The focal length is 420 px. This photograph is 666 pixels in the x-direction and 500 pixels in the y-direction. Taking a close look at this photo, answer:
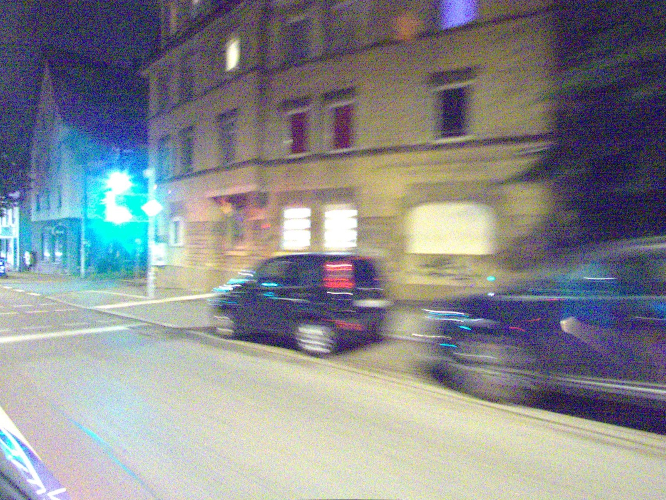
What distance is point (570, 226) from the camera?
12.2 metres

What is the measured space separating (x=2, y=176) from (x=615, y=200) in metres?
34.4

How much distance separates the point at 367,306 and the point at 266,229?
29.4 ft

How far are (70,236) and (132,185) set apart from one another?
211 inches

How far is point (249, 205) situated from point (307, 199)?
2.30 m

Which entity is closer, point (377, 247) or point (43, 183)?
point (377, 247)

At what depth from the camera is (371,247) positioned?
12529mm

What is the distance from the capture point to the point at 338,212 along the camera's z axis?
13.4 metres

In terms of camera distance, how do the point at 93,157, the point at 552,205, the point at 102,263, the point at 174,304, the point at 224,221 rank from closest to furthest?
the point at 552,205 → the point at 174,304 → the point at 224,221 → the point at 93,157 → the point at 102,263

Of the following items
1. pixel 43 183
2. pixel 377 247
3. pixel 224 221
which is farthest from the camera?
pixel 43 183

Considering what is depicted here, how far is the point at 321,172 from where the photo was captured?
13440mm

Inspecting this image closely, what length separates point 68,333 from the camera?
8404mm

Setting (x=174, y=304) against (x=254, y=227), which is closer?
(x=174, y=304)

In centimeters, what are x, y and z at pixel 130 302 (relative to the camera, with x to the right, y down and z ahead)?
(-682, 173, 1436)

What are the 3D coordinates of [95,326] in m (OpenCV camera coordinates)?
(-5.25, 1.65, 9.50)

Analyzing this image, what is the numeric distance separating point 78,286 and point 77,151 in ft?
35.2

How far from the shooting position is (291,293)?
6.38 metres

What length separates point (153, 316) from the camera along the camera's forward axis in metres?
10.9

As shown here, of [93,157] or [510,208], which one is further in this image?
[93,157]

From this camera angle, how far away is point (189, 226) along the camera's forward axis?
1781 cm

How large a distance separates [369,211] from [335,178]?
1.60 m

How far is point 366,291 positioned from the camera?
20.9 feet

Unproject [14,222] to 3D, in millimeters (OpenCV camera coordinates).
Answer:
(-30951, -2570, 41945)
